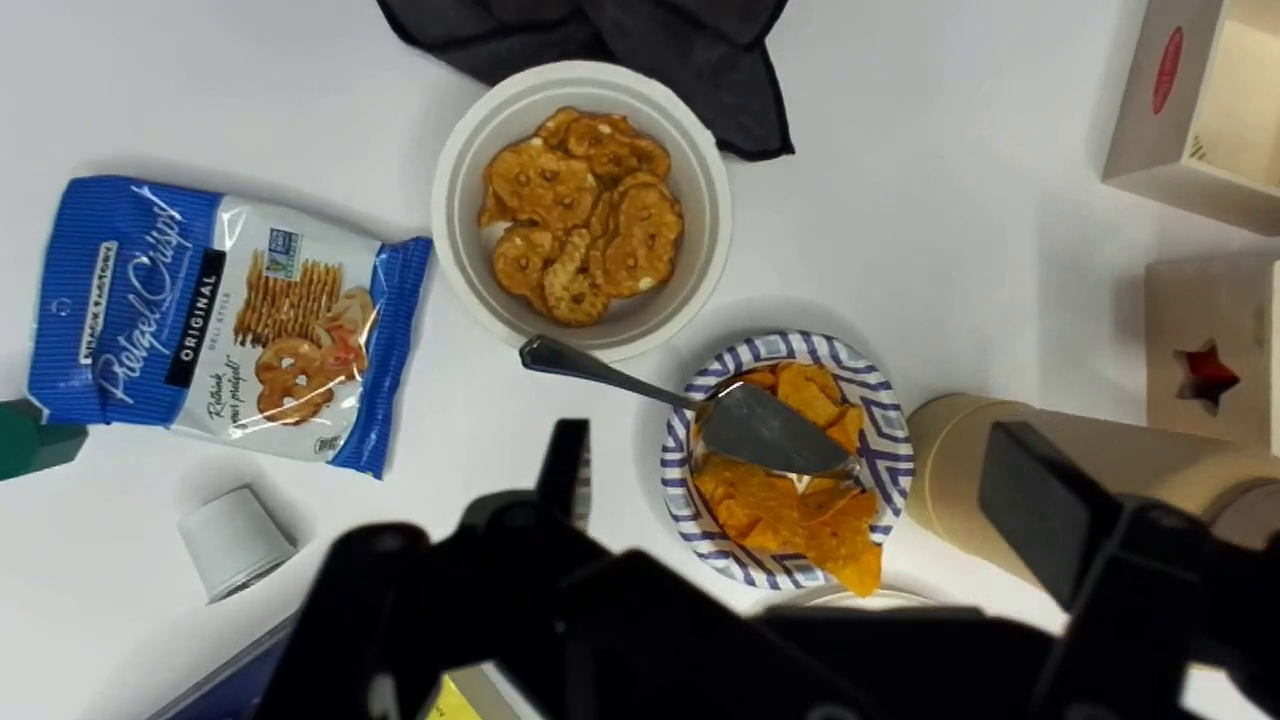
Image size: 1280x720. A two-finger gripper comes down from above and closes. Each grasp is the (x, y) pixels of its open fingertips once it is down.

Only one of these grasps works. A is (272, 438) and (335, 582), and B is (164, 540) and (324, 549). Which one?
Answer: B

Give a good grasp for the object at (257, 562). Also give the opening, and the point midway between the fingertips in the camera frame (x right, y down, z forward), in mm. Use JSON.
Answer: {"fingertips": [[186, 578], [300, 497]], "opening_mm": 74, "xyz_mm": [-221, 97, 405]}

